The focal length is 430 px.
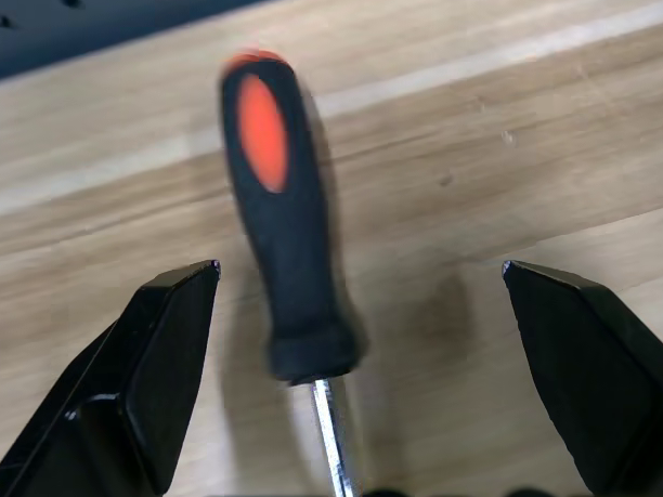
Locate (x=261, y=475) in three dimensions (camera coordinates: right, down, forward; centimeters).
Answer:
(-1.9, 6.3, 11.6)

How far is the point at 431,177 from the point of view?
0.138 metres

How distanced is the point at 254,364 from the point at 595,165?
124 mm

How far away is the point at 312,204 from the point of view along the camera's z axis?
4.75 inches

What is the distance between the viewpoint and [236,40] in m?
0.153

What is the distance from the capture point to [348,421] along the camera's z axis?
0.376 feet

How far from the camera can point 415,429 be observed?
116 millimetres

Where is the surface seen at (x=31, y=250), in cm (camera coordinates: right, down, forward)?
(-9.9, 0.1, 13.8)

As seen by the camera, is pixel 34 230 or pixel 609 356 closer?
pixel 609 356

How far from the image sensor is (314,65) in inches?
5.90

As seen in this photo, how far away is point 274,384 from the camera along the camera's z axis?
0.401 ft

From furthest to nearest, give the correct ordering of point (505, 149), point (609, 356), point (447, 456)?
point (505, 149) → point (447, 456) → point (609, 356)

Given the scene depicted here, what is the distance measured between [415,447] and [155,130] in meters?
0.130

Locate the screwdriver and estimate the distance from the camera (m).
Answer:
[286,230], 0.117 m

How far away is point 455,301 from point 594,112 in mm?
81

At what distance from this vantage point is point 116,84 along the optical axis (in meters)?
0.151

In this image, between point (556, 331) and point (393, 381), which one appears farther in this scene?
point (393, 381)

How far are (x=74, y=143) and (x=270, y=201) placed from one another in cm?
8.1
